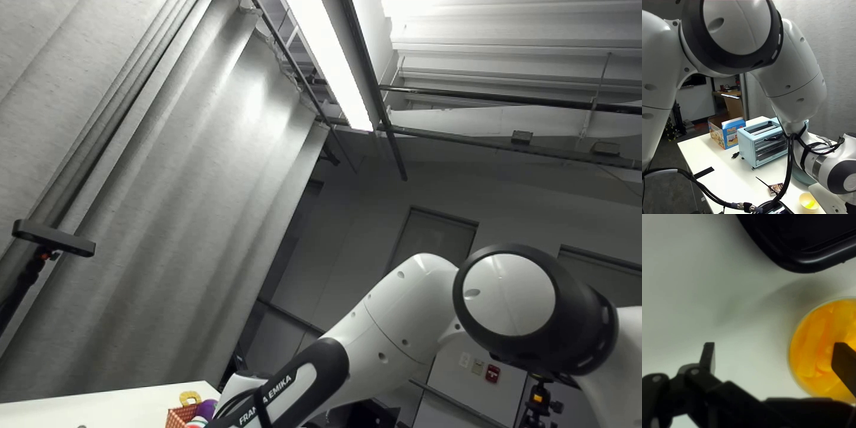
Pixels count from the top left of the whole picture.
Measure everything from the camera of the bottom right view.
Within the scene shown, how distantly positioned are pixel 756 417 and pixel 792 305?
130mm

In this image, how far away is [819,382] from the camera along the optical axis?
187 mm

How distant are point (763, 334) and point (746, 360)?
0.095 feet

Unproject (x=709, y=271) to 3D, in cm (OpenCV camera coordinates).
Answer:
(-3.4, -4.2, 18.4)

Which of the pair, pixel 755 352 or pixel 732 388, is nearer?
pixel 732 388

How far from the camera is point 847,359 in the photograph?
14.5 centimetres

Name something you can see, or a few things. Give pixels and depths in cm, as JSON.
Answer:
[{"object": "black tray", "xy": [824, 258], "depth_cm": 15.3}]

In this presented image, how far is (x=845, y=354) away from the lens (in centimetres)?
14.7

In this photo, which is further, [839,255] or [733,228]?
[733,228]

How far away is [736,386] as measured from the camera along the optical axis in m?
0.096

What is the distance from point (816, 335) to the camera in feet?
0.595

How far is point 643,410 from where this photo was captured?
0.084m

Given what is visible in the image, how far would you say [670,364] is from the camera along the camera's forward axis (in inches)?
8.04

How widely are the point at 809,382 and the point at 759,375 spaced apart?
0.149ft

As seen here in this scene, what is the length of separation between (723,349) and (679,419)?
0.090 metres

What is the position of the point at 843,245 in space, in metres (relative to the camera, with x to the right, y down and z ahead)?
(0.063, -0.051, 0.153)

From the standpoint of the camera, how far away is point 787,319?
19.5 centimetres

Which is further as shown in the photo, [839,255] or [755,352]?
[755,352]
